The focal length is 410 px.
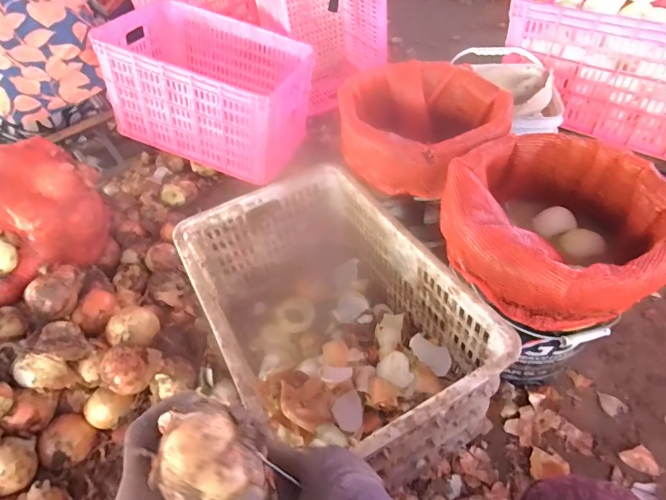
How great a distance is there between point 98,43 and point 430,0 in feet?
5.968

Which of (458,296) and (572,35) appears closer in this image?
(458,296)

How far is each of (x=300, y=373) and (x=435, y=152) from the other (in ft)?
1.473

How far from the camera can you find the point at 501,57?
3.616ft

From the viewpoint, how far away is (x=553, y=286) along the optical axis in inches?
19.39

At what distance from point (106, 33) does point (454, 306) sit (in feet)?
3.752

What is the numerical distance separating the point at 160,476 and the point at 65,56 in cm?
124.6

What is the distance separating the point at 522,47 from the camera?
106.8 centimetres

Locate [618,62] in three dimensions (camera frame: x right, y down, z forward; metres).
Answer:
(0.661, -0.433, 0.946)

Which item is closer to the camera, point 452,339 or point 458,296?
point 458,296

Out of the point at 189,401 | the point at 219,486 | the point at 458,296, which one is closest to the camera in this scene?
the point at 219,486

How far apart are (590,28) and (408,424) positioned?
0.993 meters

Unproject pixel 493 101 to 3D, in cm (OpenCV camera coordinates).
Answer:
(31.7, -29.3, 80.5)

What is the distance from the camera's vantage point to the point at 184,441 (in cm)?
27.6

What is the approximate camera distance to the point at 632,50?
2.980ft

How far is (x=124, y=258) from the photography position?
1007 mm

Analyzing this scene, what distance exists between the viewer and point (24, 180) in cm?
87.0

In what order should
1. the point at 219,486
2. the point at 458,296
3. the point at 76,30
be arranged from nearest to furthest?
the point at 219,486 → the point at 458,296 → the point at 76,30

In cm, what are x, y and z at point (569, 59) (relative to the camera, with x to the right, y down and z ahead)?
(58.3, -46.9, 100.6)

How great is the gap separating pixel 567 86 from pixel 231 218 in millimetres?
911

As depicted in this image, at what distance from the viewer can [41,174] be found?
893 mm

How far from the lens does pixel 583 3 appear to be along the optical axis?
3.658ft
